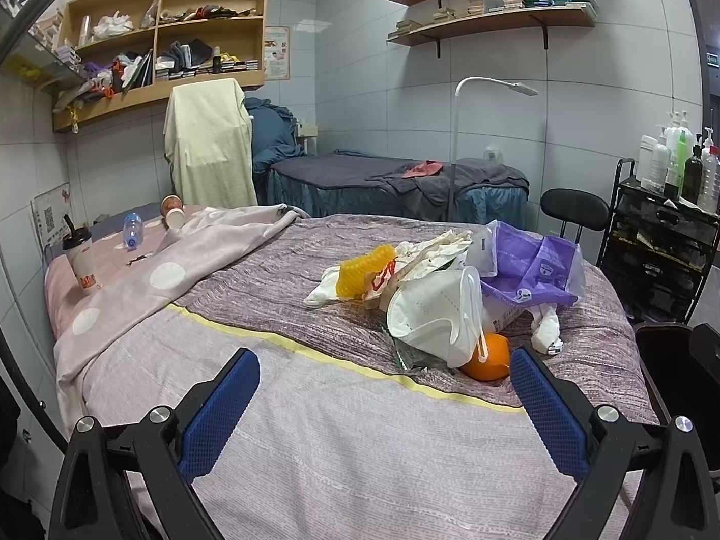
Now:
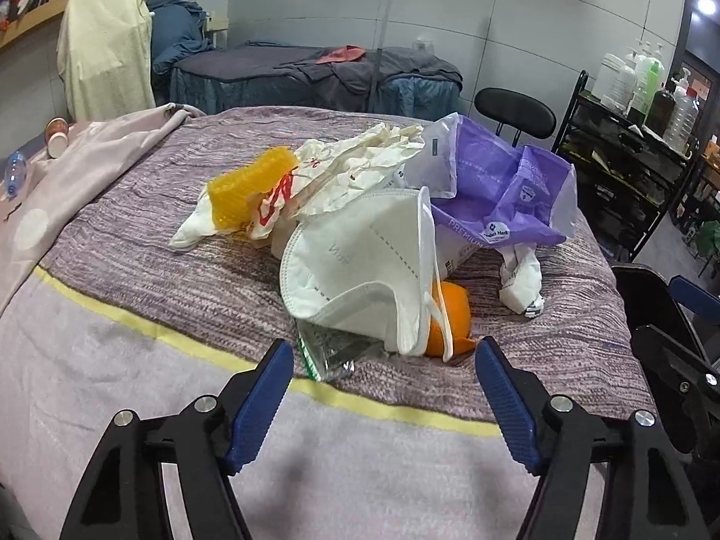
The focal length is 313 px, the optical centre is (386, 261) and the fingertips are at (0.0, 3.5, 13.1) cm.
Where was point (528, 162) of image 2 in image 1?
[546, 248]
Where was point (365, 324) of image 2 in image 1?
[435, 348]
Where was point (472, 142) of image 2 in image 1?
[507, 239]
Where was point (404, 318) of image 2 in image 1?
[459, 345]
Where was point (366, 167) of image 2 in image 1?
[437, 255]
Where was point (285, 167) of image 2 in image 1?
[390, 257]
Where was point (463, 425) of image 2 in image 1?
[492, 406]
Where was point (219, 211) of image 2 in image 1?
[344, 283]
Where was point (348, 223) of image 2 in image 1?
[428, 289]
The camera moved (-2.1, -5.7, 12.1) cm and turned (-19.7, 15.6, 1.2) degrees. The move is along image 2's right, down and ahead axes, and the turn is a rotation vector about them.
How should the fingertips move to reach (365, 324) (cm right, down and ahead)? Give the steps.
In image 1: (435, 348)
Lens distortion: small
With the camera's turn undone = (435, 348) rotated by (19.7, -15.6, -1.2) degrees = (349, 237)
Shift in y = 237 - 324 = -87 px
Pixels from centre = 237 - 261 = -24 px
Depth = (focal length * move down - pixels from centre * move ahead) / shift = (313 * (-5.7) - (-24) * 12.1) / (-87) = (-1784.1 - (-290.4)) / (-87) = -1493.7 / (-87) = 17.2 cm
Right of the camera = (x - centre x) * depth / focal length = (365 - 386) * 17.2 / 313 = -1.2 cm
Down from the camera = (y - centre y) * depth / focal length = (324 - 261) * 17.2 / 313 = 3.5 cm
Offset = (right, down, depth) - fingertips = (-1.2, 3.5, 17.2) - (0.0, 3.5, 13.1) = (-1.2, 0.0, 4.1) cm
Between the fingers? no
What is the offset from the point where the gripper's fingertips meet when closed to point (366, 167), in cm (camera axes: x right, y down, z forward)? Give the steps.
In image 1: (437, 255)
Lens distortion: too large to triangulate
Depth by eye ~ 16.6 cm
Right of the camera = (x - centre x) * depth / focal length = (366 - 386) * 16.6 / 313 = -1.1 cm
Down from the camera = (y - centre y) * depth / focal length = (167 - 261) * 16.6 / 313 = -5.0 cm
Offset = (right, down, depth) - fingertips = (-1.1, -5.0, 16.6) - (0.0, 3.5, 13.1) = (-1.1, -8.5, 3.5) cm
Between the fingers? no
